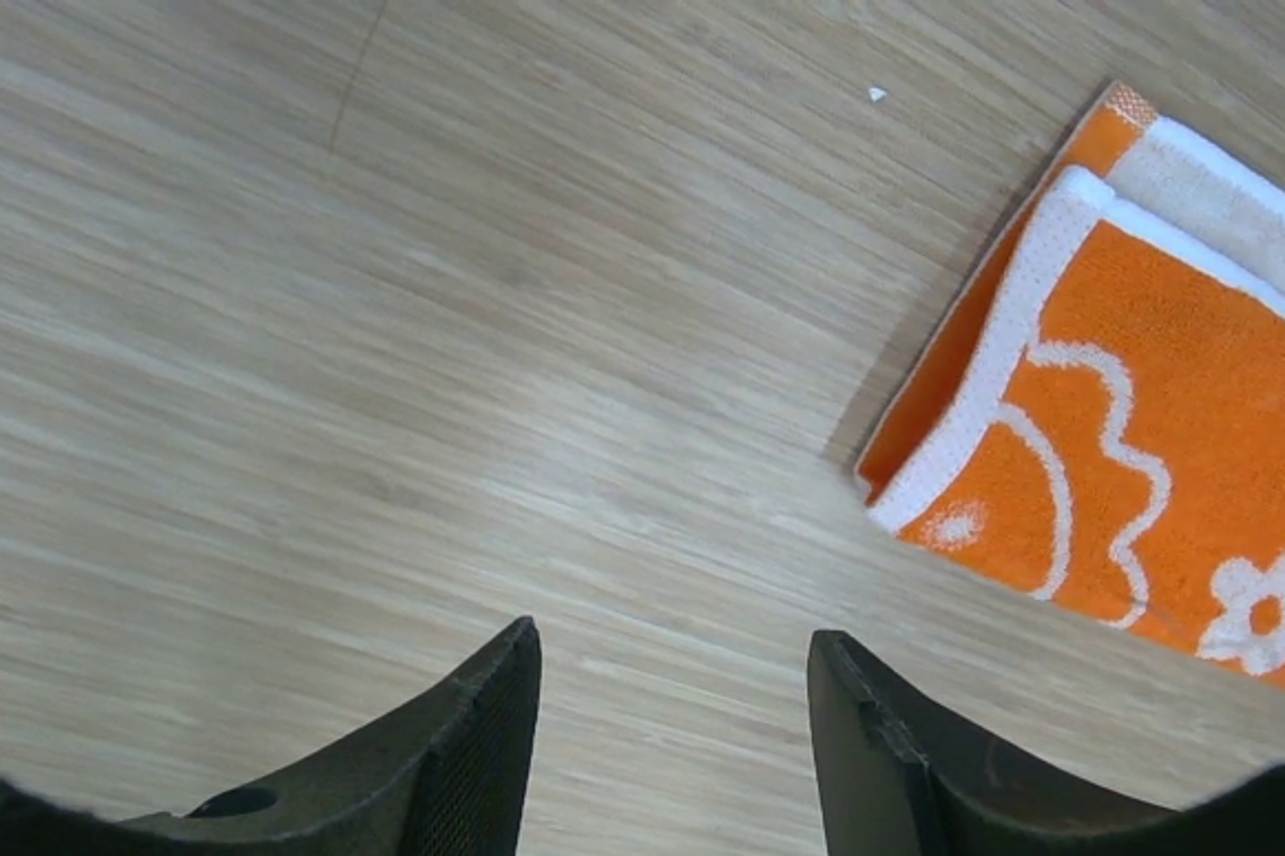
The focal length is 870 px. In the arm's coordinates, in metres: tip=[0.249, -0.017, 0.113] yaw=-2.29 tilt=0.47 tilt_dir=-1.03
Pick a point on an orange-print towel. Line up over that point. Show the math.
Orange-print towel: pixel (1157, 452)
Spot straight below the gripper: (627, 445)
Error right in the image ≈ 0.160 m
Error up in the image ≈ -0.007 m
Image right, in the arm's axes = (cos(yaw), sin(yaw)) = (cos(-2.29), sin(-2.29)) = (-0.659, -0.752)
Image up, in the arm's axes = (-sin(yaw), cos(yaw)) = (0.752, -0.659)
Move = error right * image right + error up * image up = 0.160 * (-0.659, -0.752) + (-0.007) * (0.752, -0.659) = (-0.111, -0.116) m
New position = tip + move = (0.249, -0.017) + (-0.111, -0.116) = (0.138, -0.133) m
Length of the move = sqrt((-0.111)^2 + (-0.116)^2) = 0.161 m
Lined up before moving (within 0.02 m)? 0.161 >= 0.02, so no
